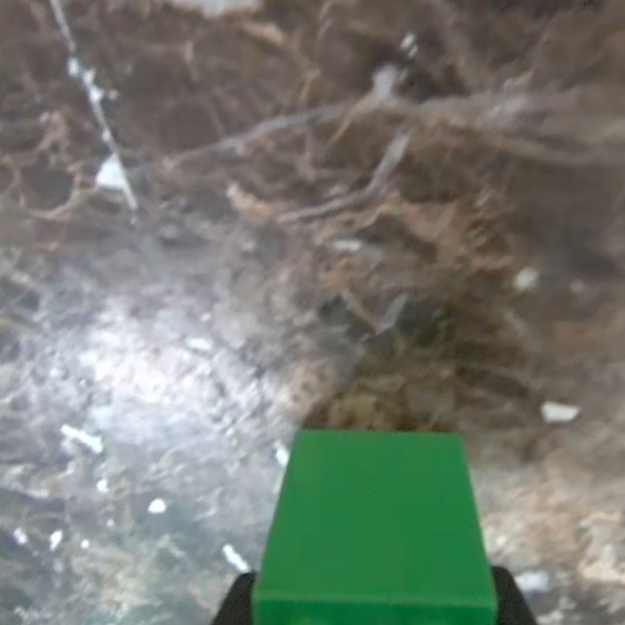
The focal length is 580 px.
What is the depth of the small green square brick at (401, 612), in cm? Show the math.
Real span ≈ 3.2 cm
Edge pixels: (253, 612), (495, 612)
Span in the image = 495 - 253 = 242 px
Depth = focal length · real span / span in the image = 580 · 3.2 / 242 = 7.7 cm
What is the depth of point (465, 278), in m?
0.103
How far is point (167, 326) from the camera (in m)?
0.108
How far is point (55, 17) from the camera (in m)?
0.092
